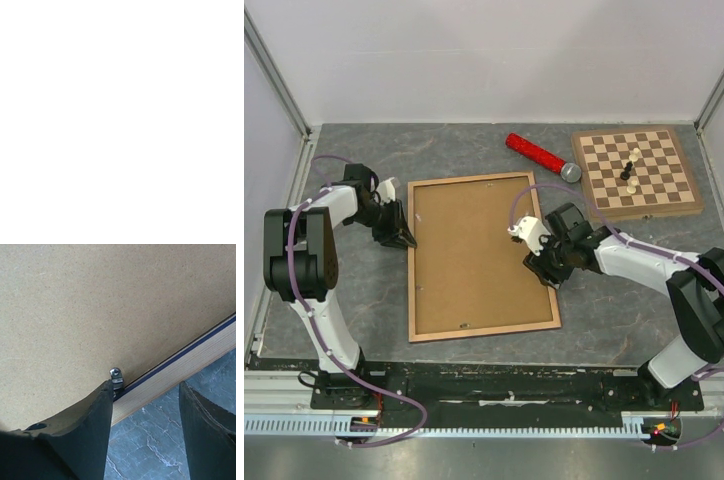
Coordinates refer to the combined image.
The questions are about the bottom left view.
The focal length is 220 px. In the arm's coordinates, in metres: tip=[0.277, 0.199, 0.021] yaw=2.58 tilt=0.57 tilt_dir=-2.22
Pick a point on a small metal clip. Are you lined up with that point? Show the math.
Small metal clip: pixel (116, 377)
Where the gripper would land: (146, 384)
Error right in the image ≈ -0.021 m
Error up in the image ≈ 0.005 m
Image right, in the arm's axes = (cos(yaw), sin(yaw)) = (cos(2.58), sin(2.58)) = (-0.846, 0.533)
Image up, in the arm's axes = (-sin(yaw), cos(yaw)) = (-0.533, -0.846)
Move = error right * image right + error up * image up = -0.021 * (-0.846, 0.533) + 0.005 * (-0.533, -0.846) = (0.015, -0.015) m
New position = tip + move = (0.277, 0.199) + (0.015, -0.015) = (0.292, 0.184) m
Length of the move = sqrt(0.015^2 + (-0.015)^2) = 0.021 m
Lined up (within 0.02 m)? 0.021 >= 0.02, so no
